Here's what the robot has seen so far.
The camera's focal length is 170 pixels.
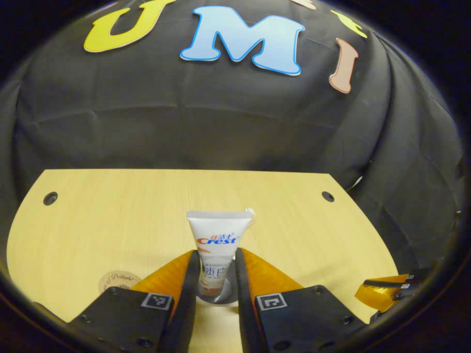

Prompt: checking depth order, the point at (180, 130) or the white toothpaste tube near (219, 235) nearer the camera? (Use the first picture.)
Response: white toothpaste tube near (219, 235)

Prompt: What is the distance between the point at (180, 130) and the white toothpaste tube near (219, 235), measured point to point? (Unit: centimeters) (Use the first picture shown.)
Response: 48.7

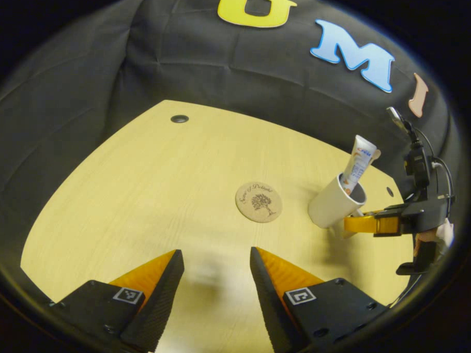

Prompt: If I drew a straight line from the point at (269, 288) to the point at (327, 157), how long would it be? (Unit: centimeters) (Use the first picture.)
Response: 75.5

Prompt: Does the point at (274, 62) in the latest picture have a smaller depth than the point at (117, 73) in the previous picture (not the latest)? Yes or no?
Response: no

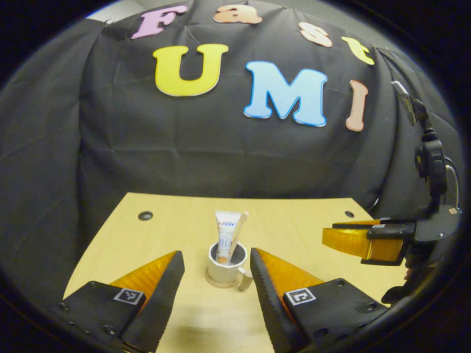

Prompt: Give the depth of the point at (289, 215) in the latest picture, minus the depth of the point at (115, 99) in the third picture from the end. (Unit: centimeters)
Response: 20.4

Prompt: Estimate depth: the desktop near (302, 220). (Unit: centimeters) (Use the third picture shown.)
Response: 54.4

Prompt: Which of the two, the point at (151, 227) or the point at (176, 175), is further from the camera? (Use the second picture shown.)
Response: point at (176, 175)

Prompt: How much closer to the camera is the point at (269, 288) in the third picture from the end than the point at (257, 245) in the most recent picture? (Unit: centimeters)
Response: 35.0

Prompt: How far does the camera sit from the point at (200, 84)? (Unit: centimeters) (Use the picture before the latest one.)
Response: 53.6

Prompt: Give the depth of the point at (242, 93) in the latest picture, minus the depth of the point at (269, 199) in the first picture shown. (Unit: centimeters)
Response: 9.1

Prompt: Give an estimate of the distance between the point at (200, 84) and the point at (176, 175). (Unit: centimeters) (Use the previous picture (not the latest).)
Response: 47.0

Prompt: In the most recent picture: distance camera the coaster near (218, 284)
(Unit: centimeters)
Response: 29.6

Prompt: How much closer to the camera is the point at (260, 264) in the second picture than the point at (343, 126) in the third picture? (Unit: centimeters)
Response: 48.0

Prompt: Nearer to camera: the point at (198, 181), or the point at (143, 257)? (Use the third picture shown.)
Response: point at (143, 257)

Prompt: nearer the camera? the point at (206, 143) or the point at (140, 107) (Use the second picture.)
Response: point at (206, 143)

